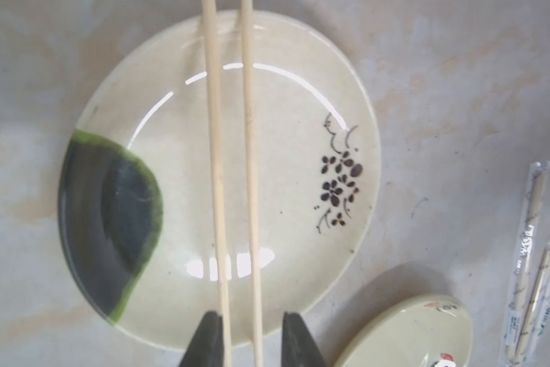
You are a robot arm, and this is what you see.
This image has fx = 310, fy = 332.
Tell me which way, left or right, the TCP should go for the cream flowered plate at 293,237.
Right
Robot self-check: advance 60 mm in gripper direction; still short of the cream flowered plate at 293,237?
Yes
